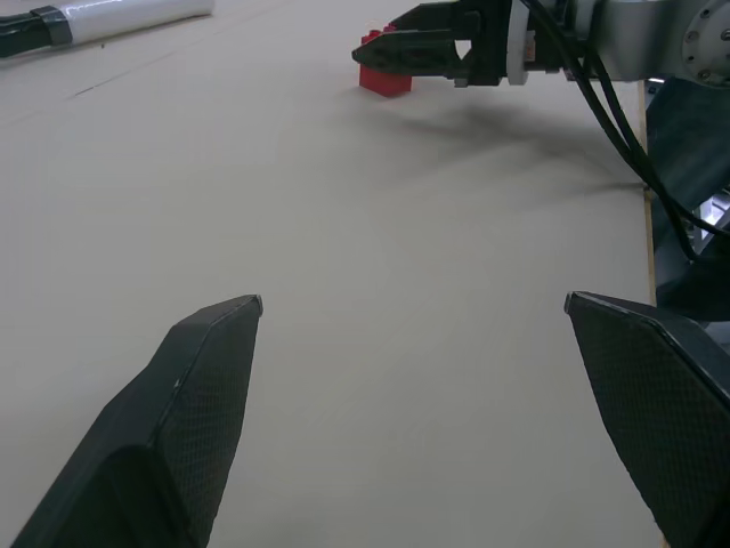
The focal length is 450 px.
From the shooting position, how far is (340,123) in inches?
12.06

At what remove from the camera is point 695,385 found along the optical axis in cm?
6.3

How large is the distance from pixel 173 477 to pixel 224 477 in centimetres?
1.8

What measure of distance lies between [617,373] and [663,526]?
25 mm

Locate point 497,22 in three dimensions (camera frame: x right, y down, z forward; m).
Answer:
(0.079, -0.150, 0.264)

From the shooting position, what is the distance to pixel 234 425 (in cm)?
8.2

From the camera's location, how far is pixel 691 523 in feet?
0.21

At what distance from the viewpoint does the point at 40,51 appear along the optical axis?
1.206 feet

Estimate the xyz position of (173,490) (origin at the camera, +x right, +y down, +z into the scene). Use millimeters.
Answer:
(-26, 29, 60)

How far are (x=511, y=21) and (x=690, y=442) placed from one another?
0.26m

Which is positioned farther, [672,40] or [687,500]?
[672,40]

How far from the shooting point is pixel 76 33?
36.5cm

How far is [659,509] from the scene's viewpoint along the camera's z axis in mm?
70

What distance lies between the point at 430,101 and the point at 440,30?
61mm

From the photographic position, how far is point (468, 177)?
0.27 m

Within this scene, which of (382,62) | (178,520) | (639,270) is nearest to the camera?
(178,520)

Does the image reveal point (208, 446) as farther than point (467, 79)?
No

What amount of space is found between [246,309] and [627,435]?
75 millimetres

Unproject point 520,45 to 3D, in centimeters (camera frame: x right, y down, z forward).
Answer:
(9.3, -13.8, 26.6)

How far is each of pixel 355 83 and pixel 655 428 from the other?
0.34m

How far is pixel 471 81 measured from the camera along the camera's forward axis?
0.29 m

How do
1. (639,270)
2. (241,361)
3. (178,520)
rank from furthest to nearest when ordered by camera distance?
1. (639,270)
2. (241,361)
3. (178,520)

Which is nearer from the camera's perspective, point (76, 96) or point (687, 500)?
point (687, 500)
